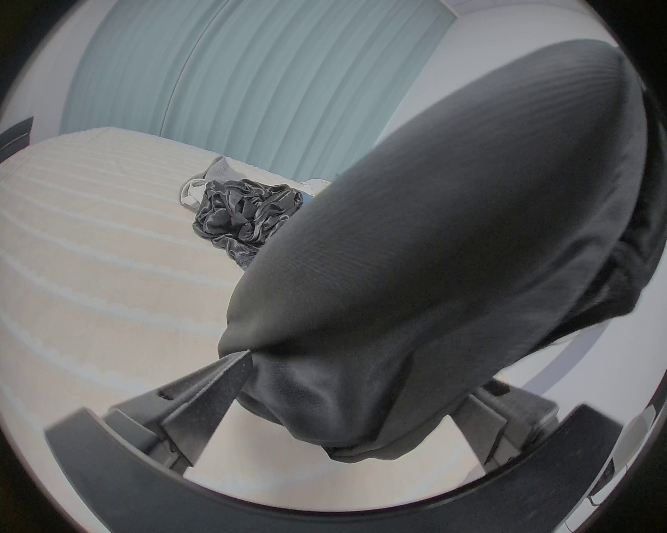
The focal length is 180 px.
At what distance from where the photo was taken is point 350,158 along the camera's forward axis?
1.485m

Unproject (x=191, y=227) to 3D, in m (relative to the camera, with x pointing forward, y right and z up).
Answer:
(0.288, -0.270, 0.075)

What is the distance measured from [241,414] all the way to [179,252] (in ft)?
0.805

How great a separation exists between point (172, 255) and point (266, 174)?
3.013ft

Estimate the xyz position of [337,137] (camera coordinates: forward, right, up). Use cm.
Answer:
(133.6, 4.4, 110.2)

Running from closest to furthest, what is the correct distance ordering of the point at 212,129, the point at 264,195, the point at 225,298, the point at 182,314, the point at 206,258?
1. the point at 182,314
2. the point at 225,298
3. the point at 206,258
4. the point at 264,195
5. the point at 212,129

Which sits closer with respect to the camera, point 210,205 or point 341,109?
point 210,205

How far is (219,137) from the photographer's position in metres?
1.063

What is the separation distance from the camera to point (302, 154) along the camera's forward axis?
134.5 cm

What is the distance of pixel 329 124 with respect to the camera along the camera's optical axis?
4.088ft

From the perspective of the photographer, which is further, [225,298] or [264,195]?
[264,195]

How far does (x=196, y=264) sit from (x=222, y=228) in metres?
0.087

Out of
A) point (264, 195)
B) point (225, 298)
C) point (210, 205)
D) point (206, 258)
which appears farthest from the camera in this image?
point (264, 195)

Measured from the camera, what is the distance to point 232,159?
0.917m

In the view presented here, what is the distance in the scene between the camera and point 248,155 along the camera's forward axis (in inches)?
47.91

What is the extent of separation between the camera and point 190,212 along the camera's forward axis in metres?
0.319

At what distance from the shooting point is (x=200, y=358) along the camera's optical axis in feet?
0.475

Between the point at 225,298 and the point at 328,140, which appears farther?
the point at 328,140

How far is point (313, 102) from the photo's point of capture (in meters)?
1.098

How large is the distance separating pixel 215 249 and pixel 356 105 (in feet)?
5.391

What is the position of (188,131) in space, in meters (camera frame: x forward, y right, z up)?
(0.955, -1.126, 1.053)

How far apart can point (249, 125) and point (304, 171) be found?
0.596 meters

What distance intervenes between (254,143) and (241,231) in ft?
4.375
